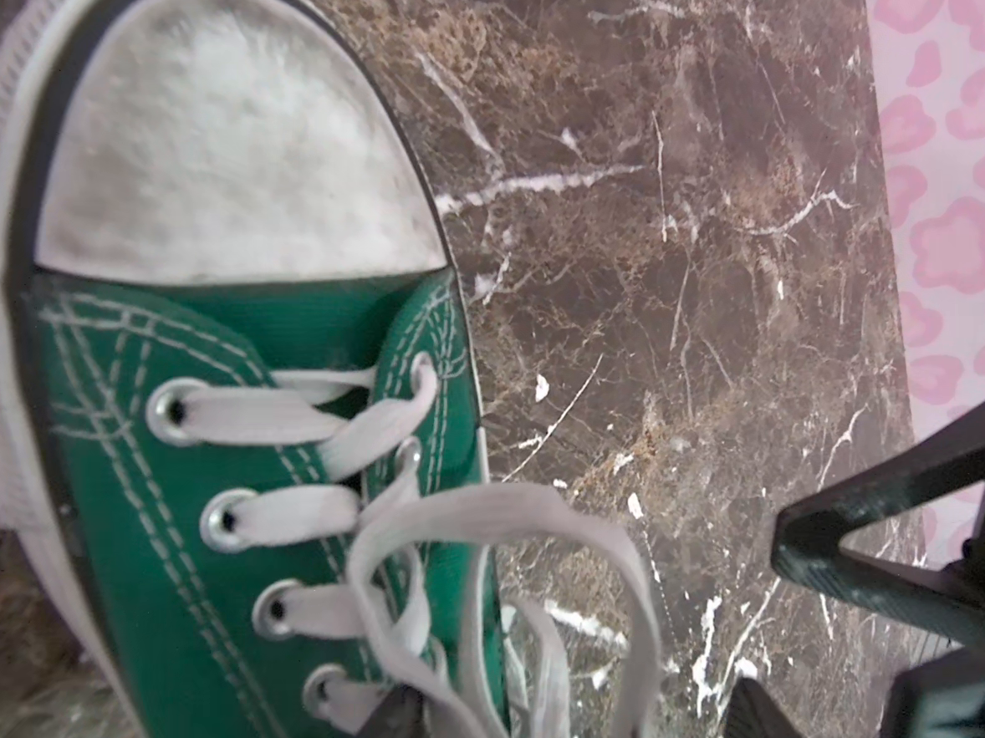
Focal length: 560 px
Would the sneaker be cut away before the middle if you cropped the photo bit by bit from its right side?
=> no
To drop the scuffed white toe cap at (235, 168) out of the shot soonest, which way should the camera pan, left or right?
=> right
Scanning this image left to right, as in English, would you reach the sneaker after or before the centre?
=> before
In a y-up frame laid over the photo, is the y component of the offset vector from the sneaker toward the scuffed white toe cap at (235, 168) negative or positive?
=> positive
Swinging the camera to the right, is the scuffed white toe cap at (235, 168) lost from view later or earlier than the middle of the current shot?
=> earlier
